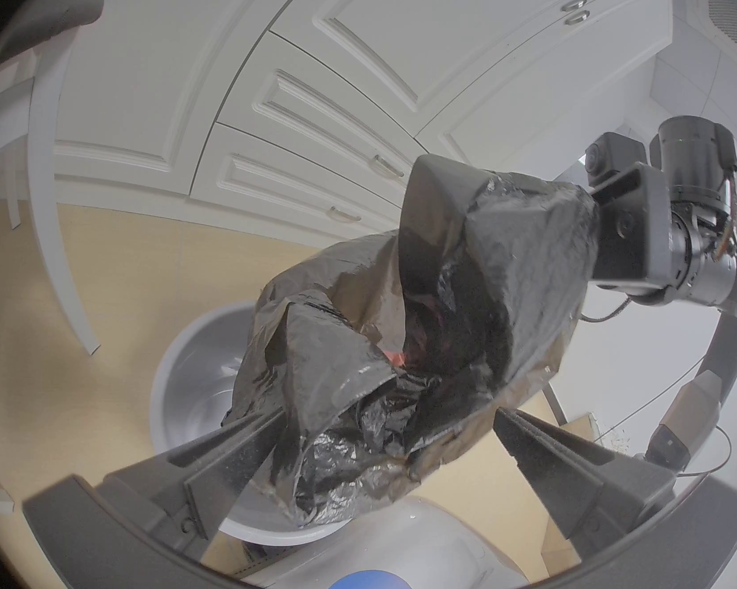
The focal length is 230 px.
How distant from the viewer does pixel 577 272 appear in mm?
83

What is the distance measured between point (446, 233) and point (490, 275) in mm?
24

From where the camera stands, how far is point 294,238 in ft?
2.23

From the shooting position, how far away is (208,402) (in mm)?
309

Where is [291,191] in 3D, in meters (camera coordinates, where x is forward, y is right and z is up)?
(0.532, -0.192, 0.253)

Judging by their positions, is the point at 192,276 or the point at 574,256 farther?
the point at 192,276

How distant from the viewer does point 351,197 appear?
616 mm

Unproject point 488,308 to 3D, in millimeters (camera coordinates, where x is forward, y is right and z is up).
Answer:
(82, 46, -6)

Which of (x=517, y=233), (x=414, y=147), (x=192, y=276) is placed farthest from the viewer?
(x=414, y=147)

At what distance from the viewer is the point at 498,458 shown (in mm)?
745

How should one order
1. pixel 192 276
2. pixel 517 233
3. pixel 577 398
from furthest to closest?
pixel 577 398
pixel 192 276
pixel 517 233

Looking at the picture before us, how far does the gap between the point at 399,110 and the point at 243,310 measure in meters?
0.51

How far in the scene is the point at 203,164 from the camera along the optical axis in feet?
1.24

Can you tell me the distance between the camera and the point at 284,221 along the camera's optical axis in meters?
0.61

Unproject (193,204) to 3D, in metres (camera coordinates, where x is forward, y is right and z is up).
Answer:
(0.446, -0.409, 0.207)

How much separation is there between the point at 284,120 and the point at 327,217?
1.000 feet

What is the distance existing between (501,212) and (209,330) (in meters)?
0.23

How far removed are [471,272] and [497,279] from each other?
0.035ft

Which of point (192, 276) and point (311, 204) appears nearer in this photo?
point (192, 276)

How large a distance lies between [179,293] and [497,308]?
1.723ft

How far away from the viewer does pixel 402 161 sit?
0.56 m

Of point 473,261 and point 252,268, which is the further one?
point 252,268

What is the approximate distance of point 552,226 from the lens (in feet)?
0.26
